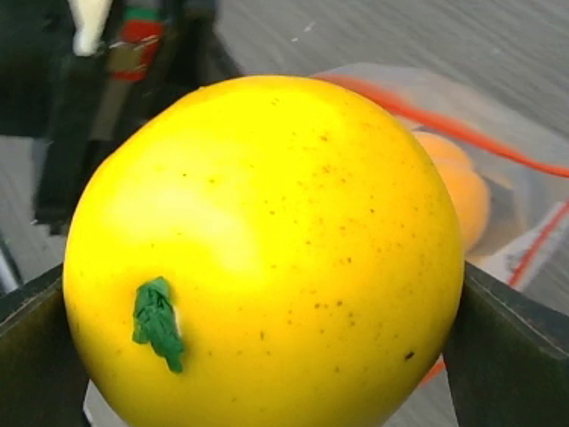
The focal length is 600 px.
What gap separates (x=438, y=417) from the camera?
36.1 cm

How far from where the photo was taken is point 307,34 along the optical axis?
20.37 inches

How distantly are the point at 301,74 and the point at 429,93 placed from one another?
0.110 meters

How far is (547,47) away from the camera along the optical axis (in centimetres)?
43.6

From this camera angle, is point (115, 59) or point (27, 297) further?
point (115, 59)

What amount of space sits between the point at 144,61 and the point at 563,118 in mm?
354

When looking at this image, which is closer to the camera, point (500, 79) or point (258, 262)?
point (258, 262)

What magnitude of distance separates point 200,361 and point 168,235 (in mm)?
21

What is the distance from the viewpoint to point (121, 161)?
0.107 metres

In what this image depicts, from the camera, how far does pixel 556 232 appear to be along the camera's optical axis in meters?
0.379

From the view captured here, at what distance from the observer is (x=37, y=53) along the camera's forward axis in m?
0.150

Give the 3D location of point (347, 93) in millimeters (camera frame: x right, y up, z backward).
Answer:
(12, 23, -114)

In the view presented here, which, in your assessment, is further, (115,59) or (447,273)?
(115,59)

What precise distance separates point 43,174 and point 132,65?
51 mm

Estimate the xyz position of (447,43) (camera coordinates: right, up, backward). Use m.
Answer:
(0.128, 0.134, -0.466)

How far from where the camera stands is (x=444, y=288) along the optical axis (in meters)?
0.109

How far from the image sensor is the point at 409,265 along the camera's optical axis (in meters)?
0.101

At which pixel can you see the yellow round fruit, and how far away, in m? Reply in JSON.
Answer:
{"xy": [270, 250], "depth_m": 0.093}
